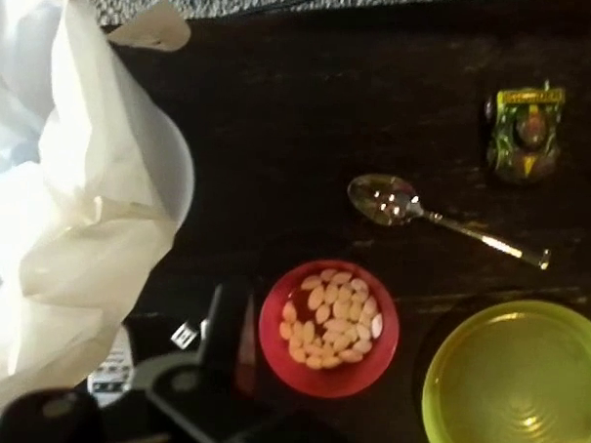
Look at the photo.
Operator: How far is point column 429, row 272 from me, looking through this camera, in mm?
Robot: 655 millimetres
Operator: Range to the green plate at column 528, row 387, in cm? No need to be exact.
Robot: 65 centimetres
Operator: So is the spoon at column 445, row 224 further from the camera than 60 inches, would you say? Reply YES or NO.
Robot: NO
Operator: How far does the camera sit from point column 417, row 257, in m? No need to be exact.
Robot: 0.65 metres
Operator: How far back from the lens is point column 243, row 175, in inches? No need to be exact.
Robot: 26 inches
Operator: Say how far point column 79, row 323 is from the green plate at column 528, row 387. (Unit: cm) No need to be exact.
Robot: 44 centimetres
